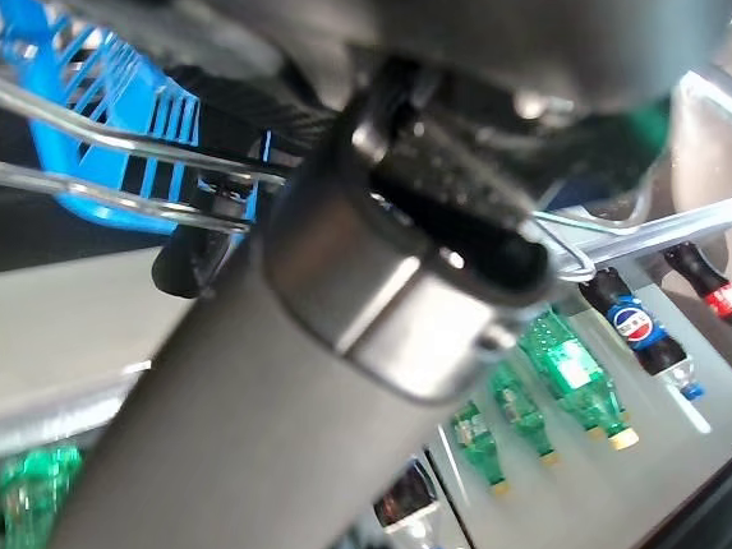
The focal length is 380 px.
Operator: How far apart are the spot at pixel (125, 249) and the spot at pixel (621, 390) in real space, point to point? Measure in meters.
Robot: distance from the spot at pixel (125, 249) to the spot at pixel (621, 390) is roughly 0.945 meters
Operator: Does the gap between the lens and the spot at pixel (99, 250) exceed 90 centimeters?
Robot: No
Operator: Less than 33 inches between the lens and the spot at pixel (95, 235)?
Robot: Yes
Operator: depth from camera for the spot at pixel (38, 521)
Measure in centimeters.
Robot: The depth of the spot at pixel (38, 521) is 28.7 centimeters.
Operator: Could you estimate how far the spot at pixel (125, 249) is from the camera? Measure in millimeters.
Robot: From where the picture was taken, the spot at pixel (125, 249) is about 611 millimeters away.
